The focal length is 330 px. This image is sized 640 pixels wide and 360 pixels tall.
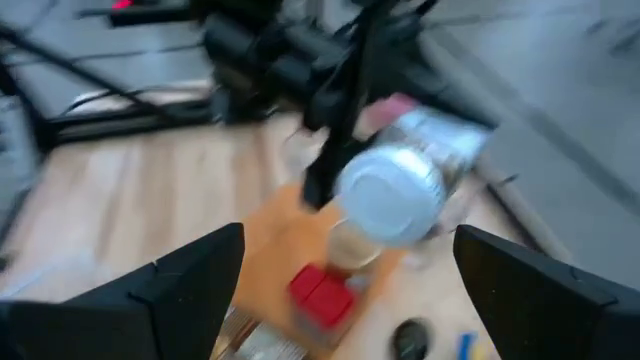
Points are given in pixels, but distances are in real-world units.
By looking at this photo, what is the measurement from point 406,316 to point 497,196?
0.258m

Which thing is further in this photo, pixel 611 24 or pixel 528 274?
pixel 611 24

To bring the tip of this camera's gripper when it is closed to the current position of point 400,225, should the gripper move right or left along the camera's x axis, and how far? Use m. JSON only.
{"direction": "right", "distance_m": 0.026}

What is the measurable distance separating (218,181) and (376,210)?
448mm

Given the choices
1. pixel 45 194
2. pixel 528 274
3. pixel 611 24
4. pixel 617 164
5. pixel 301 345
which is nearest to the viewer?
pixel 528 274

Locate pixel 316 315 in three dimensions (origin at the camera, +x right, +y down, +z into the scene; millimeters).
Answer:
(-3, 133, 319)

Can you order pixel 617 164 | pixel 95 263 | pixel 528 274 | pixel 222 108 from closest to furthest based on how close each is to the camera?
pixel 528 274 → pixel 95 263 → pixel 222 108 → pixel 617 164

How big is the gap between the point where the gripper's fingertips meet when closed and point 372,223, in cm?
4.4

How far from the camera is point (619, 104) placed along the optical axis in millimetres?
2303

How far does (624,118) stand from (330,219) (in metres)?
2.701

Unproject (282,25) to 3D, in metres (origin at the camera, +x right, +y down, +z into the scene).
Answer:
(-0.025, -0.106, 0.221)

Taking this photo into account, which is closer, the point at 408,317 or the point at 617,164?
the point at 408,317

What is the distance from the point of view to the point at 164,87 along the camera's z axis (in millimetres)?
735

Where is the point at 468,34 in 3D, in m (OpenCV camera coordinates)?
(1.442, -1.412, 3.121)

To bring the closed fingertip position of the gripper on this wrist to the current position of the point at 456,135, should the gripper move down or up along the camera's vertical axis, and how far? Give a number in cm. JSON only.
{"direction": "up", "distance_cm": 4.2}

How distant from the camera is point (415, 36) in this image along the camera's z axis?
194 millimetres

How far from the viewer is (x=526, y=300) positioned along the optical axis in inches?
2.95

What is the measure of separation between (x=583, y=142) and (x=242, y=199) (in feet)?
7.678

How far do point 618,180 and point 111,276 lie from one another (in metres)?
2.366

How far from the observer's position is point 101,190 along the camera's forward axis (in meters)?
0.534

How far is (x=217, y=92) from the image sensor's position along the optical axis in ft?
2.227

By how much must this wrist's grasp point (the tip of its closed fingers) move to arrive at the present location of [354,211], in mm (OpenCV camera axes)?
(6, -4, 42)

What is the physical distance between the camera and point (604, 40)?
295.8 cm

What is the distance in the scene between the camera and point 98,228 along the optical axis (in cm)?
48.2

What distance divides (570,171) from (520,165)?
27.4 cm

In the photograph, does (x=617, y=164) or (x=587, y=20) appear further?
(x=587, y=20)

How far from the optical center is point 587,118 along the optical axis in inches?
86.36
